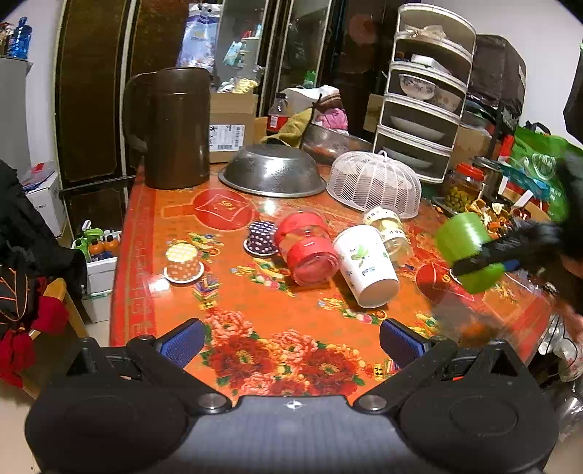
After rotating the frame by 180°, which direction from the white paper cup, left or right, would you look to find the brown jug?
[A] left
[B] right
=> [B]
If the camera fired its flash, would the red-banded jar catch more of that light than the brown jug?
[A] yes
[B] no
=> [A]
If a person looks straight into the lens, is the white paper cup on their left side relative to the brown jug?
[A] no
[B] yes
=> [B]
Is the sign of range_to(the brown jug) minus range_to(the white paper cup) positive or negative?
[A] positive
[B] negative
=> [A]
